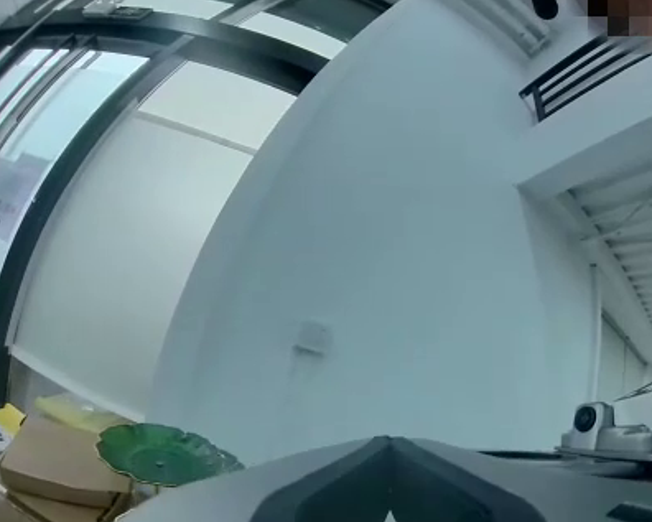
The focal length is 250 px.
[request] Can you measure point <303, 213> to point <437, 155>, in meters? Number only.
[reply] 0.693
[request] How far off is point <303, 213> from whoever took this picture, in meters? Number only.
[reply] 0.807
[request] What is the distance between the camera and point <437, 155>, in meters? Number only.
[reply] 1.048
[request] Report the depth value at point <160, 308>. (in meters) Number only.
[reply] 0.938
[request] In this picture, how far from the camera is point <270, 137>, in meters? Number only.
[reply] 0.846
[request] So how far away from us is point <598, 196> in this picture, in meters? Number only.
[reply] 1.095
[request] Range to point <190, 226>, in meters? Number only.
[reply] 1.060
